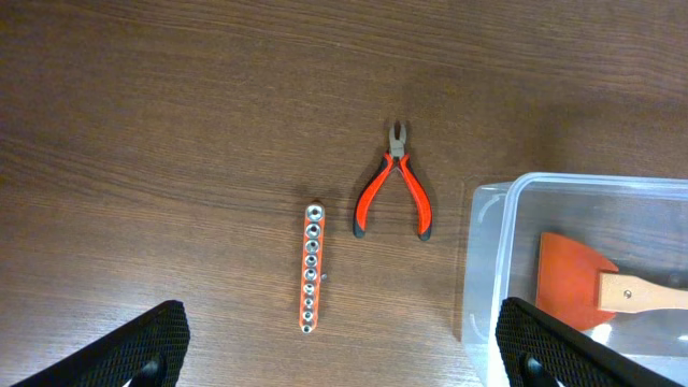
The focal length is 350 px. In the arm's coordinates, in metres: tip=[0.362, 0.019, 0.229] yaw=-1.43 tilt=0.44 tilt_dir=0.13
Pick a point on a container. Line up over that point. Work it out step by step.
Container: at (621, 214)
Spot straight below the gripper: (343, 224)
Error right in the picture ≈ 0.273 m
Error up in the picture ≈ 0.011 m
Picture right, in the arm's axes = (cos(yaw), sin(yaw)) = (cos(-1.43), sin(-1.43)) = (0.140, -0.990)
Picture up, in the arm's axes = (-sin(yaw), cos(yaw)) = (0.990, 0.140)
Move = error right × picture right + error up × picture up = 0.273 × (0.140, -0.990) + 0.011 × (0.990, 0.140) = (0.049, -0.269) m
New position = tip + move = (0.362, 0.019) + (0.049, -0.269) = (0.411, -0.250) m
Length of the move = √(0.049² + (-0.269)²) = 0.273 m
Lined up already (within 0.02 m)? 0.273 ≥ 0.02, so no
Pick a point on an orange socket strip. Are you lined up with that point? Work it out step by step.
Orange socket strip: at (314, 224)
Spot straight below the gripper: (343, 224)
Error right in the picture ≈ -0.026 m
Error up in the picture ≈ 0.003 m
Picture right, in the arm's axes = (cos(yaw), sin(yaw)) = (cos(-1.43), sin(-1.43)) = (0.140, -0.990)
Picture up, in the arm's axes = (-sin(yaw), cos(yaw)) = (0.990, 0.140)
Move = error right × picture right + error up × picture up = -0.026 × (0.140, -0.990) + 0.003 × (0.990, 0.140) = (-0.001, 0.026) m
New position = tip + move = (0.362, 0.019) + (-0.001, 0.026) = (0.361, 0.045) m
Length of the move = √((-0.001)² + 0.026²) = 0.026 m
Lined up (within 0.02 m)? 0.026 ≥ 0.02, so no
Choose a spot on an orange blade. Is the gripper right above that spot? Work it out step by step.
Orange blade: at (572, 263)
Spot straight below the gripper: (343, 224)
Error right in the picture ≈ 0.218 m
Error up in the picture ≈ -0.035 m
Picture right, in the arm's axes = (cos(yaw), sin(yaw)) = (cos(-1.43), sin(-1.43)) = (0.140, -0.990)
Picture up, in the arm's axes = (-sin(yaw), cos(yaw)) = (0.990, 0.140)
Move = error right × picture right + error up × picture up = 0.218 × (0.140, -0.990) + (-0.035) × (0.990, 0.140) = (-0.004, -0.221) m
New position = tip + move = (0.362, 0.019) + (-0.004, -0.221) = (0.358, -0.202) m
Length of the move = √((-0.004)² + (-0.221)²) = 0.221 m
Lined up (within 0.02 m)? 0.221 ≥ 0.02, so no
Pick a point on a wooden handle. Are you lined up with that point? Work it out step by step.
Wooden handle: at (629, 295)
Spot straight below the gripper: (343, 224)
Error right in the picture ≈ 0.268 m
Error up in the picture ≈ -0.063 m
Picture right, in the arm's axes = (cos(yaw), sin(yaw)) = (cos(-1.43), sin(-1.43)) = (0.140, -0.990)
Picture up, in the arm's axes = (-sin(yaw), cos(yaw)) = (0.990, 0.140)
Move = error right × picture right + error up × picture up = 0.268 × (0.140, -0.990) + (-0.063) × (0.990, 0.140) = (-0.025, -0.274) m
New position = tip + move = (0.362, 0.019) + (-0.025, -0.274) = (0.337, -0.255) m
Length of the move = √((-0.025)² + (-0.274)²) = 0.275 m
Lined up (within 0.02 m)? 0.275 ≥ 0.02, so no
